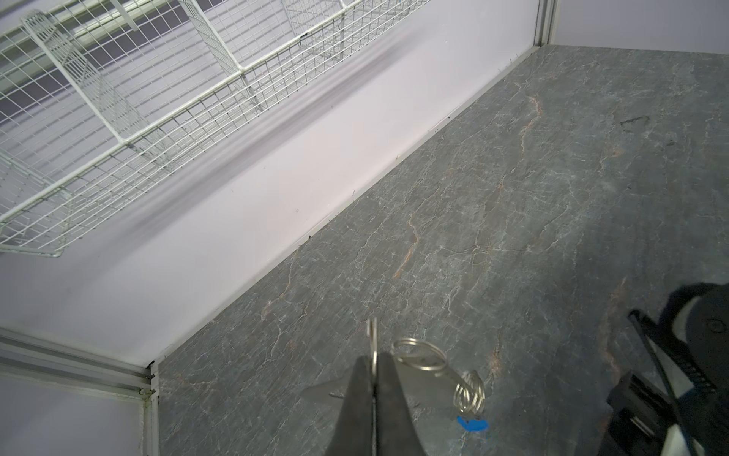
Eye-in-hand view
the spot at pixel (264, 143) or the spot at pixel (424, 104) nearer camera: The spot at pixel (264, 143).
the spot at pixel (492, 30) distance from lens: 61.2cm.
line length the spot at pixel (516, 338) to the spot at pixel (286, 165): 42.8cm.
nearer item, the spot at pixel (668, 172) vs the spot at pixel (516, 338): The spot at pixel (516, 338).
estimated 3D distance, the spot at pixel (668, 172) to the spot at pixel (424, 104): 41.7cm.
